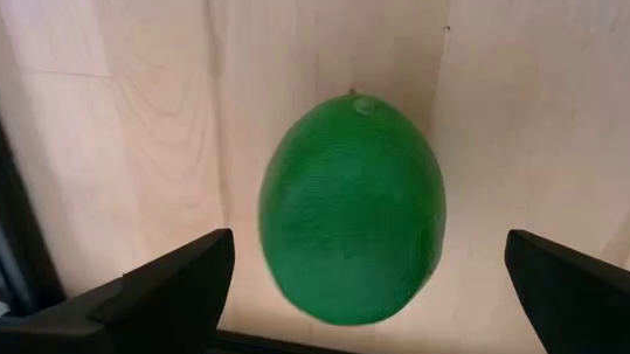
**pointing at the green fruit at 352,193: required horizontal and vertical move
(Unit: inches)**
left 0.3; up 0.6

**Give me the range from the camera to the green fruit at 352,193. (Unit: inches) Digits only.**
4.3

